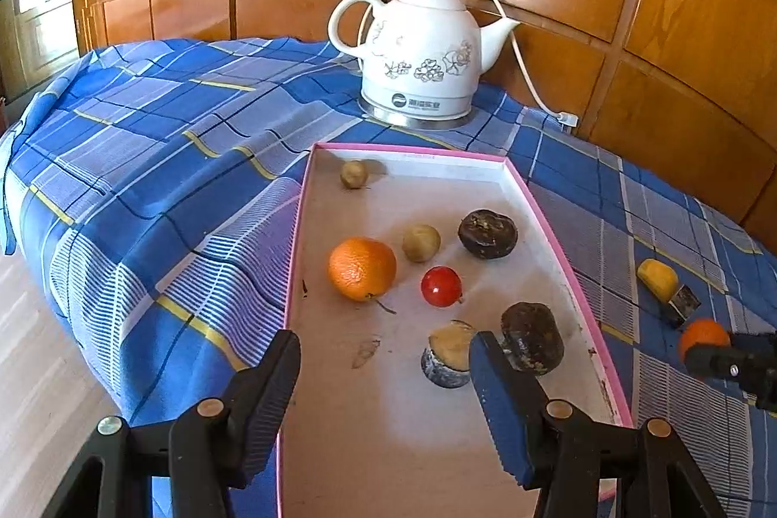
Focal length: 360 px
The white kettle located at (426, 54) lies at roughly 0.36 m from the camera.
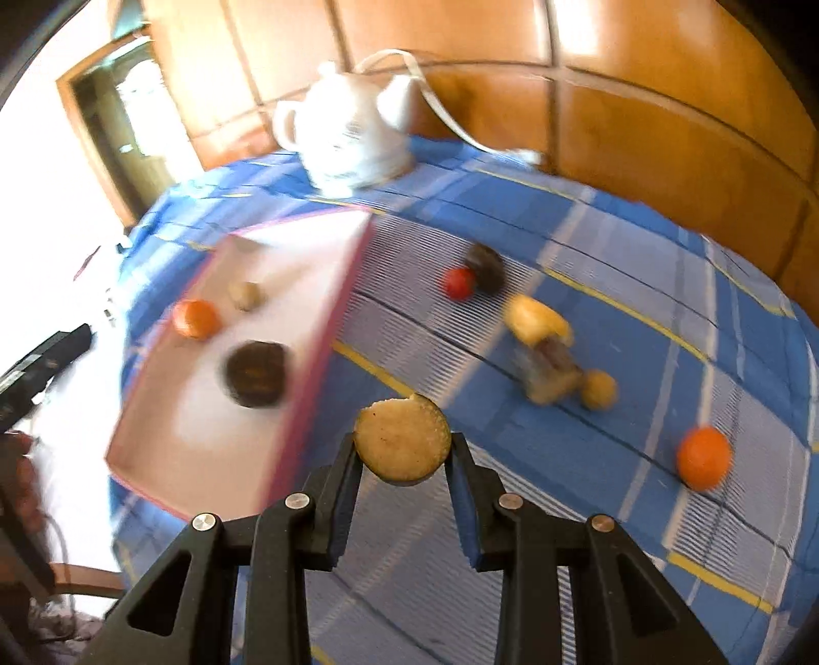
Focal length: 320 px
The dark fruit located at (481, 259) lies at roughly 0.21 m from the camera.
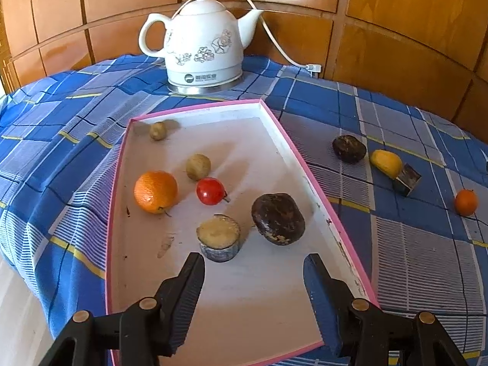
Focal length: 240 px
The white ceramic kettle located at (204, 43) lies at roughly 0.32 m from the camera.
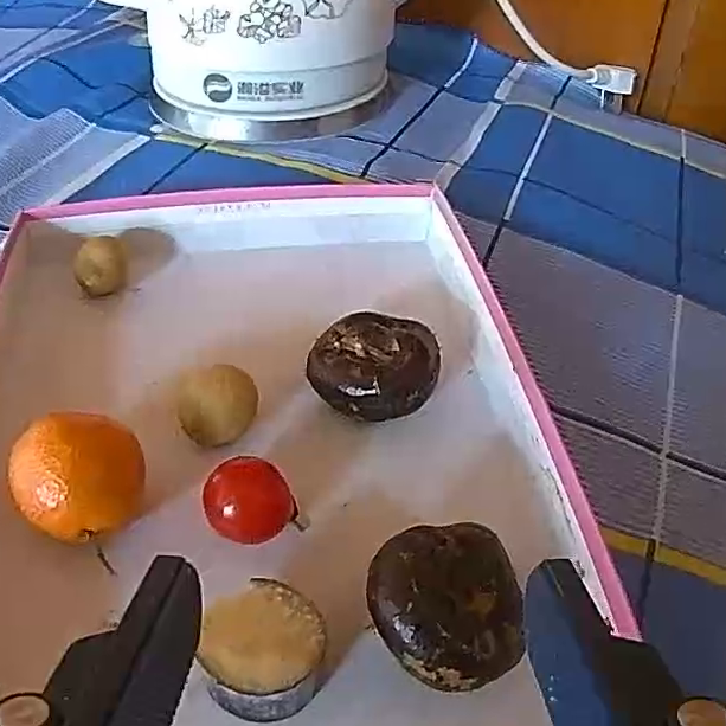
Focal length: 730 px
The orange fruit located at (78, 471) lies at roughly 0.19 m from the camera.
